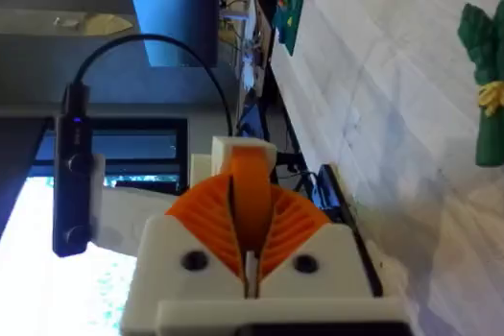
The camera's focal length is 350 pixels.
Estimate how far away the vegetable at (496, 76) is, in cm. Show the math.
Physical size ≈ 8.4 cm
Edge pixels: (493, 20), (503, 163)
Apparent size = √((503 - 493)² + (163 - 20)²) = 143 px
Distance from the camera = focal length × physical size / apparent size = 350 × 8.4 / 143 = 20.6 cm
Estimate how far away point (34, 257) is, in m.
2.56
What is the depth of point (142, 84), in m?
3.60
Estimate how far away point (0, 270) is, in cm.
245.8
